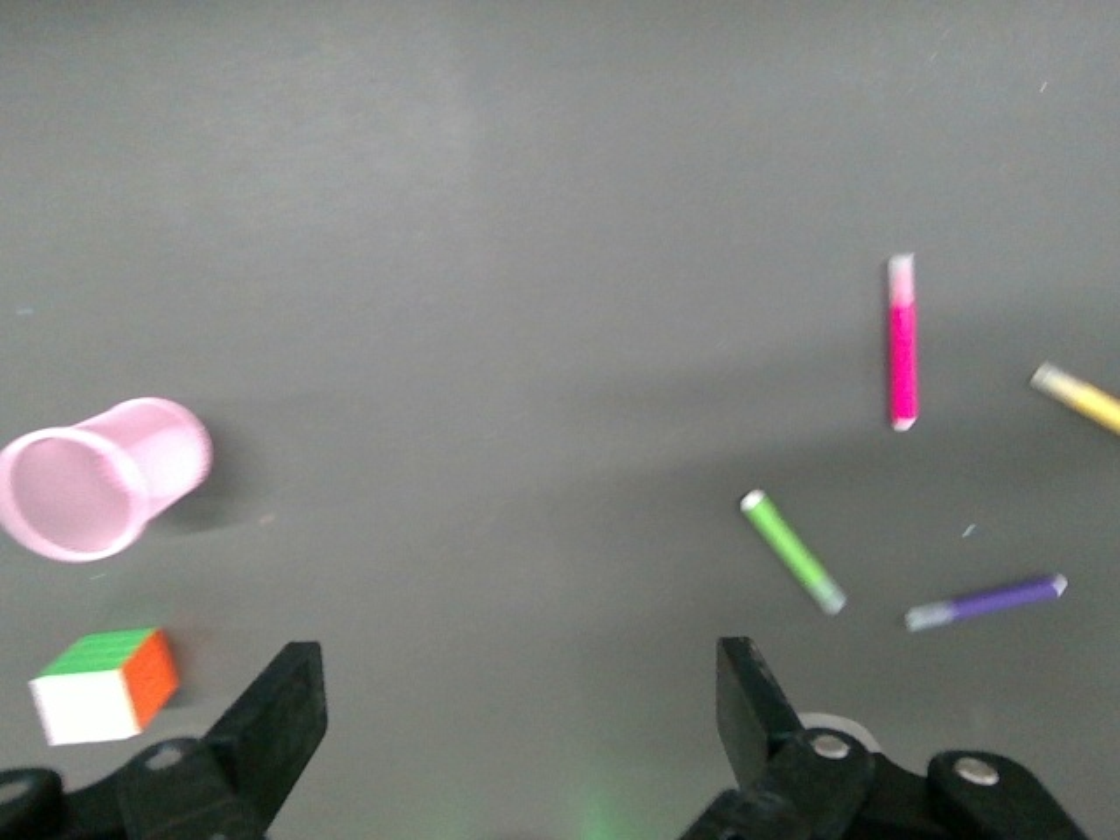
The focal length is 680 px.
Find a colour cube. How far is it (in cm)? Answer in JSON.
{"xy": [105, 683], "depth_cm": 50.9}
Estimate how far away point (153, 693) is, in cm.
54.8
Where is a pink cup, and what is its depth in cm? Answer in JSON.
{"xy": [102, 476], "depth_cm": 50.0}
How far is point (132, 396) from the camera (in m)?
0.507
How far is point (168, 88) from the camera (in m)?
0.453
